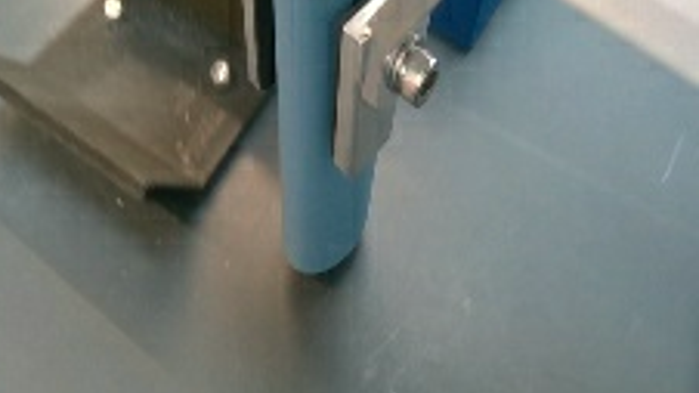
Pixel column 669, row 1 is 146 mm above the work surface.
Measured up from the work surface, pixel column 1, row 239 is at 0 mm.
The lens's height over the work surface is 182 mm.
